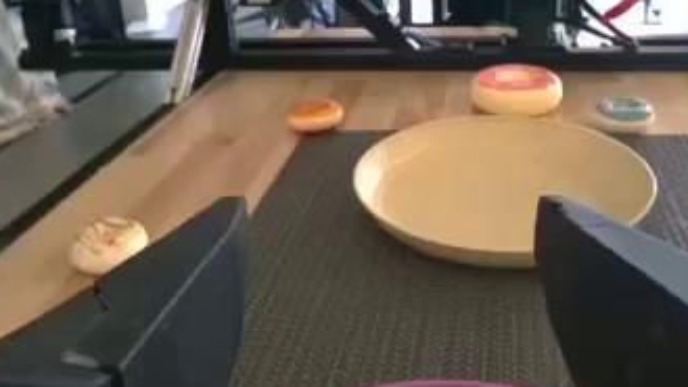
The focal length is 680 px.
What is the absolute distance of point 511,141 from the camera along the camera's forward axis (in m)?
0.52

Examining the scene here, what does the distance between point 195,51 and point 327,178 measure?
292 millimetres

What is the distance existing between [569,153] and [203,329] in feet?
1.50

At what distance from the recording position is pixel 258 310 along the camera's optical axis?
1.287 ft

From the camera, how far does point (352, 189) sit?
51.4cm

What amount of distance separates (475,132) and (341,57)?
0.28 metres

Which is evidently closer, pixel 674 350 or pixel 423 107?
pixel 674 350

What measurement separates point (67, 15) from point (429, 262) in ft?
2.08

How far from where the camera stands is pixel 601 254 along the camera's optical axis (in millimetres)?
88

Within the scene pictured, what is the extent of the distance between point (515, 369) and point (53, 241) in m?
0.32

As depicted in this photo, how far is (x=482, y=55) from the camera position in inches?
28.82

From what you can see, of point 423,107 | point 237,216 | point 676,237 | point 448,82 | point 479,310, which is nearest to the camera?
point 237,216

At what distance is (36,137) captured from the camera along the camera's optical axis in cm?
282.1

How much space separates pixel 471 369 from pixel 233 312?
0.27 meters

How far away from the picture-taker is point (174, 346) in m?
0.07

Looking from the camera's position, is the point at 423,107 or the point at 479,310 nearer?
the point at 479,310

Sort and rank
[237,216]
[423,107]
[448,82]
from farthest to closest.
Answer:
[448,82] → [423,107] → [237,216]

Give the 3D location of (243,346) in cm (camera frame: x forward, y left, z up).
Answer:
(36.8, 5.3, -7.9)

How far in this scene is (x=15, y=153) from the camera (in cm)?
270.3

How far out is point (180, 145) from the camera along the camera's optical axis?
1.994 ft

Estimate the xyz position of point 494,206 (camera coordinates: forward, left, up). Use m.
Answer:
(0.464, -0.101, -0.008)

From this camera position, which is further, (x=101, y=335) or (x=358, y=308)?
(x=358, y=308)

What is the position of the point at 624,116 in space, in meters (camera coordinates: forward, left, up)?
(0.580, -0.239, 0.066)
